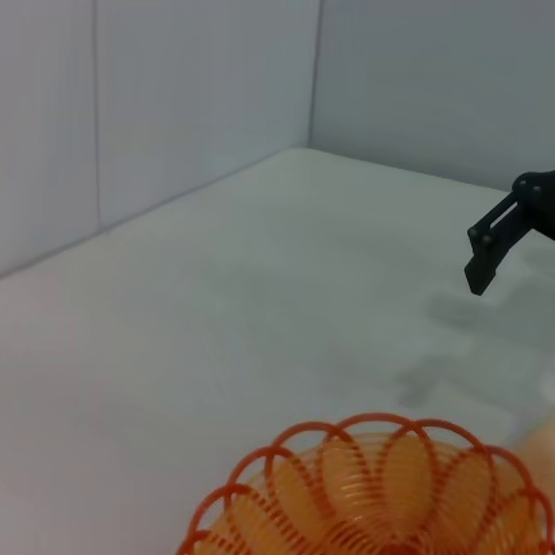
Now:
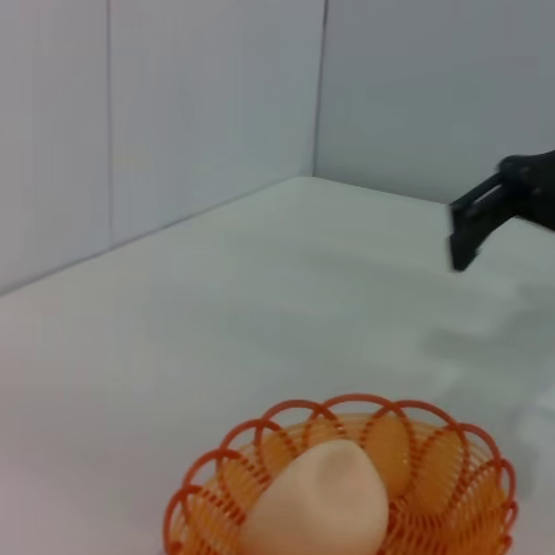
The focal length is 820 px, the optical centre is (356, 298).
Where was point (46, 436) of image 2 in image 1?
[33, 458]
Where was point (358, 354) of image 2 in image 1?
[365, 353]
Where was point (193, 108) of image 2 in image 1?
[182, 80]
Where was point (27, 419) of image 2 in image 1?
[12, 437]
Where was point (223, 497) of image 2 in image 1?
[233, 539]
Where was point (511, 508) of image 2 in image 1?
[551, 551]
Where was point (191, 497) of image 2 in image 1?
[198, 545]
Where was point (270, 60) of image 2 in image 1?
[263, 25]
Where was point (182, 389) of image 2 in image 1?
[180, 398]
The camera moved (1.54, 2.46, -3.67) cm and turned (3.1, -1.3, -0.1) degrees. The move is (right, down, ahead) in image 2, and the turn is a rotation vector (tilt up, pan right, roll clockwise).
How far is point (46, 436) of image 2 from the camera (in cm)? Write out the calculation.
Match in image 1: (33, 458)
Lens distortion: small
Corrected for the turn = (33, 458) rotated by (-3.1, 1.3, 0.1) degrees = (50, 502)
Disparity in y = 502 - 436 = 66 px
Pixels from centre = 502 - 298 = 204 px
Depth = (focal length * move down - pixels from centre * move ahead) / disparity = (820 * 2.46 - 204 * (-3.67)) / 66 = (2017.2 - (-748.68)) / 66 = 2765.88 / 66 = 41.9 cm
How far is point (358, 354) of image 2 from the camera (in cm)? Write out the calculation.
Match in image 1: (365, 353)
Lens distortion: small
Corrected for the turn = (365, 353) rotated by (-3.1, 1.3, 0.1) degrees = (384, 398)
Disparity in y = 398 - 354 = 44 px
Pixels from centre = 398 - 298 = 100 px
Depth = (focal length * move down - pixels from centre * move ahead) / disparity = (820 * 2.46 - 100 * (-3.67)) / 44 = (2017.2 - (-367)) / 44 = 2384.2 / 44 = 54.2 cm
